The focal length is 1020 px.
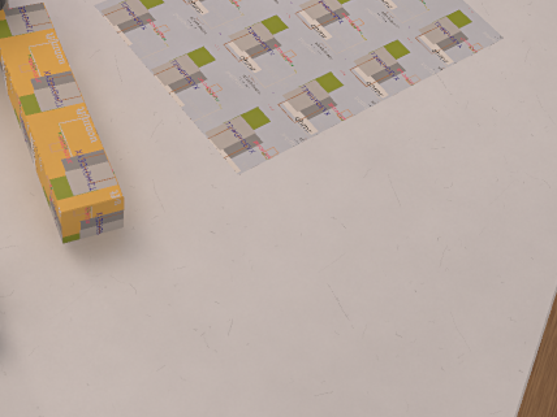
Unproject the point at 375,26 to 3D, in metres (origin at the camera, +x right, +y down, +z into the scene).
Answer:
(0.086, -0.162, 0.901)

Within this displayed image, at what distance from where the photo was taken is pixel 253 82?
0.844 meters

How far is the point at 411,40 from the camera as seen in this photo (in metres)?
0.897

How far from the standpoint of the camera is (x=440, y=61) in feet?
2.911

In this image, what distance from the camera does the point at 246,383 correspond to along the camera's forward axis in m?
0.689

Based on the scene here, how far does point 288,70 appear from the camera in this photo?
0.857m

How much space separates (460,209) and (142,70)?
28.0 cm

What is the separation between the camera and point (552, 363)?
1.446m

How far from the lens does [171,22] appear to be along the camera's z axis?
871 millimetres

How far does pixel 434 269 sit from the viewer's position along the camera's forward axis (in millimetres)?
761

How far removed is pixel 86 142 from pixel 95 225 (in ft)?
0.199

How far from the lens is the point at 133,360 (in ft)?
2.258

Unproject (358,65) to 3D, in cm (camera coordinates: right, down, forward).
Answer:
(6.9, -12.3, 87.1)

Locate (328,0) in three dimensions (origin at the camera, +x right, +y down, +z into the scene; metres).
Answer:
(0.045, -0.187, 0.912)

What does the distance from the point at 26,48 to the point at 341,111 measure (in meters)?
0.253
